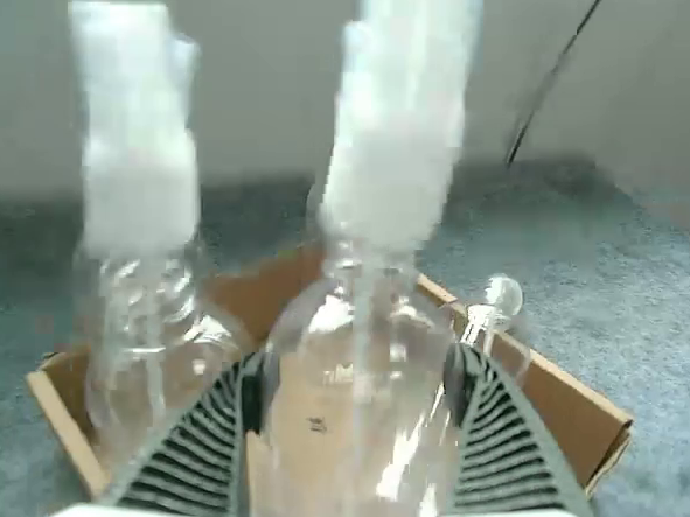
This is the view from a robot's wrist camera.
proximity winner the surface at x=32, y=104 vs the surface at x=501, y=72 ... The surface at x=32, y=104
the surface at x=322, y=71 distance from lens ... 40.3 cm
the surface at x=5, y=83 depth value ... 36.0 cm
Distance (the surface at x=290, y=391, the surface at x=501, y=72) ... 42.3 cm
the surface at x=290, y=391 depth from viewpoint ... 11.1 cm
